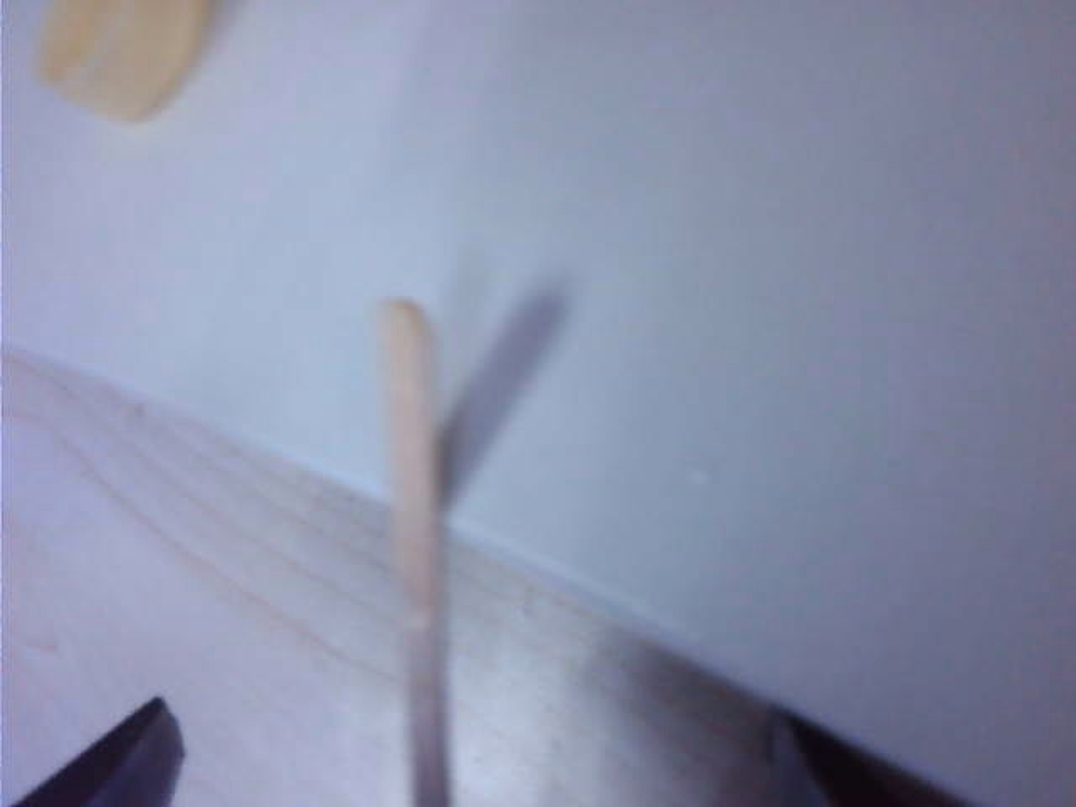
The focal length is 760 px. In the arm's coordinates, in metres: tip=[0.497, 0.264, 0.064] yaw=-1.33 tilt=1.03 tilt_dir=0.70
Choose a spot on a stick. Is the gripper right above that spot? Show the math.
Stick: pixel (409, 505)
Spot straight below the gripper: (624, 694)
Error right in the picture ≈ 0.011 m (measured in the arm's xy plane; from this camera angle, the point appears left of the landing spot)
Error up in the picture ≈ 0.020 m
Picture right, in the arm's axes = (cos(yaw), sin(yaw)) = (cos(-1.33), sin(-1.33)) = (0.238, -0.971)
Picture up, in the arm's axes = (-sin(yaw), cos(yaw)) = (0.971, 0.238)
Move = error right × picture right + error up × picture up = 0.011 × (0.238, -0.971) + 0.020 × (0.971, 0.238) = (0.022, -0.006) m
New position = tip + move = (0.497, 0.264) + (0.022, -0.006) = (0.519, 0.258) m
Length of the move = √(0.022² + (-0.006)²) = 0.023 m
Lined up (within 0.02 m)? 0.023 ≥ 0.02, so no
